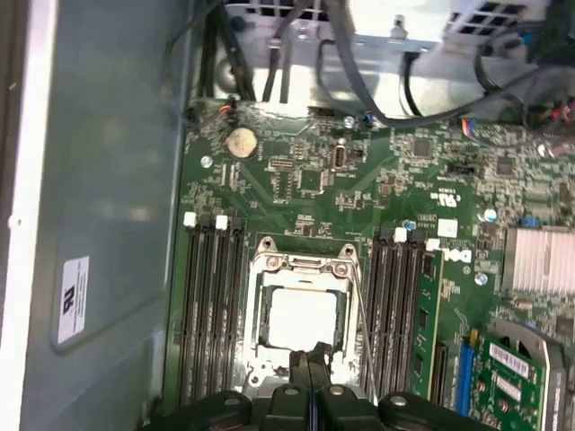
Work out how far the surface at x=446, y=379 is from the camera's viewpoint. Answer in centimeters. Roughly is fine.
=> About 25 cm from the camera.
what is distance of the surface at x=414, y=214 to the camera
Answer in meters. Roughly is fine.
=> I'd estimate 0.25 m.
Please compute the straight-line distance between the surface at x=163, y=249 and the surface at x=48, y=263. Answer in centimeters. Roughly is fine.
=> roughly 11 cm
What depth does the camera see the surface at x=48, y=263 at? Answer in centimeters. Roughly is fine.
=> Somewhere near 12 cm.
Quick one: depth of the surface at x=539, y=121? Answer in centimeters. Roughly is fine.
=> It's 24 cm away.
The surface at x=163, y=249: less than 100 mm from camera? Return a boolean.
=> False
